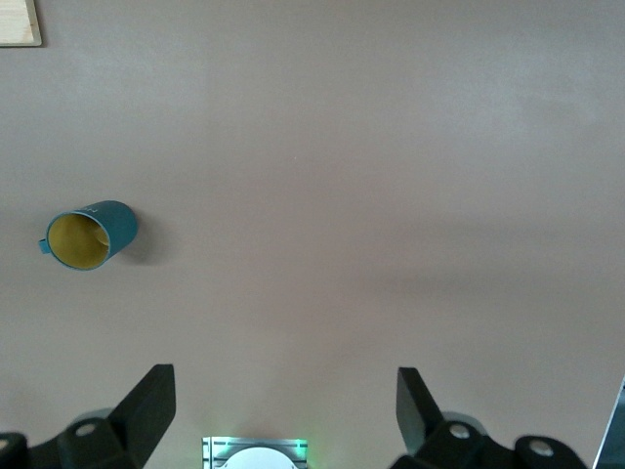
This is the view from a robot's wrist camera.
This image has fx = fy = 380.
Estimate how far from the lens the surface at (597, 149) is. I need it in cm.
About 56.9 cm
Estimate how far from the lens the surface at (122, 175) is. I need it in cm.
About 55.8 cm
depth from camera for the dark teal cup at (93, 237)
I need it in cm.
About 56.2 cm
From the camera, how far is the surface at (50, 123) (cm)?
About 53.4 cm
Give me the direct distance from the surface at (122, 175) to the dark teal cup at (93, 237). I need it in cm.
About 10.4 cm
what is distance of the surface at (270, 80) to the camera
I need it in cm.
About 52.7 cm
